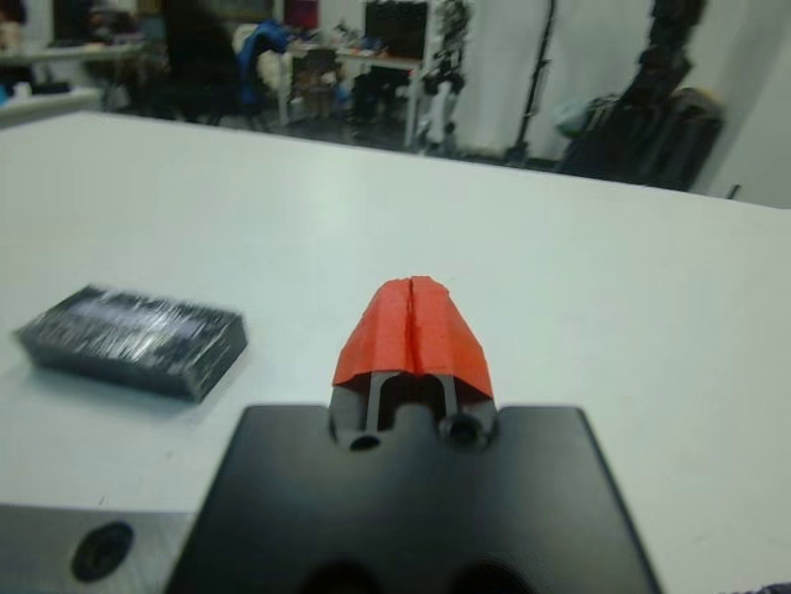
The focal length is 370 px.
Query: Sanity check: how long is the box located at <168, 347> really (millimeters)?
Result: 115 mm.
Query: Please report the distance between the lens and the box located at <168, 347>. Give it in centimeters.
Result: 20.2 cm.
